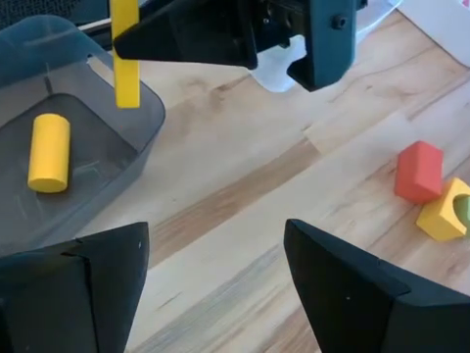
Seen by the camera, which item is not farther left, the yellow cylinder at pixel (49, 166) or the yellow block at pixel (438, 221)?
the yellow block
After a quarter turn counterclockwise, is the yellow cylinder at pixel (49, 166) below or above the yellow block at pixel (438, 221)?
below
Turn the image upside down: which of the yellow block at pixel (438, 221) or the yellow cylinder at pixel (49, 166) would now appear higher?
the yellow block
